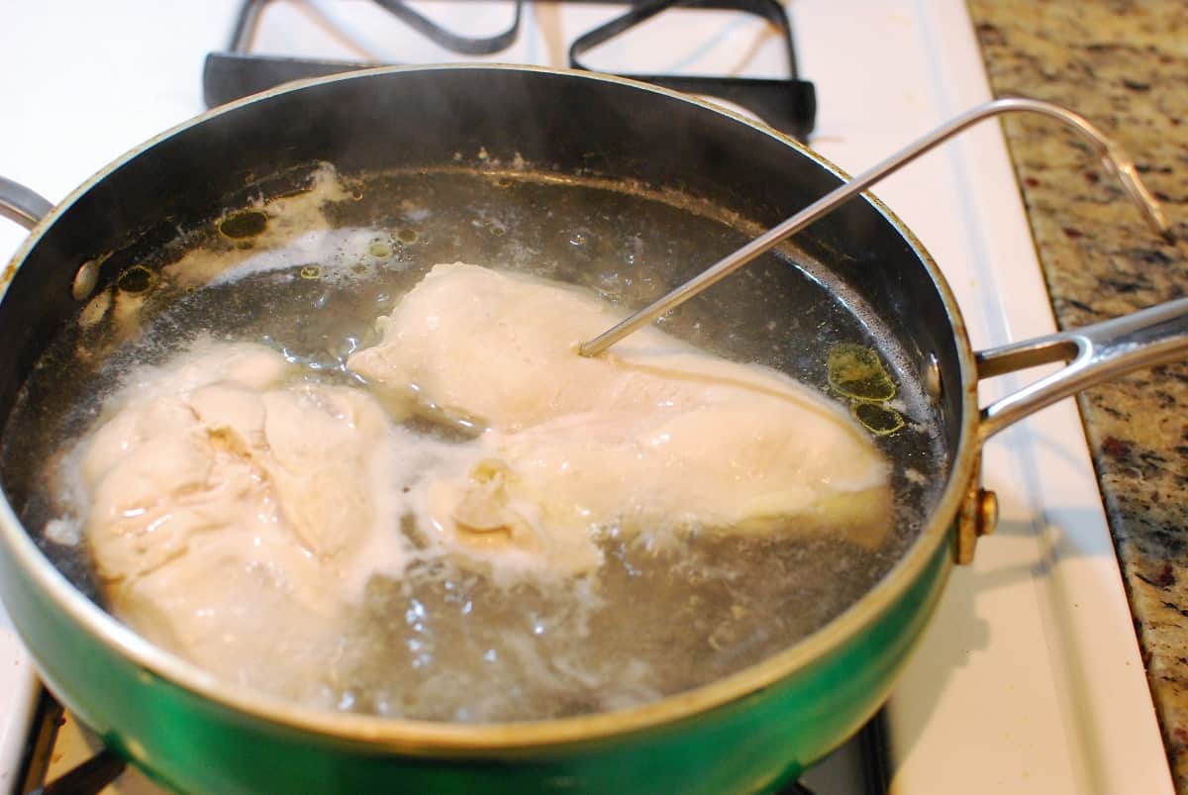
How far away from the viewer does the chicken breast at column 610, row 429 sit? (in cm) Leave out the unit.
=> 45.9
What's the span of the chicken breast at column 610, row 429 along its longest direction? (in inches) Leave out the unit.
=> 6.5
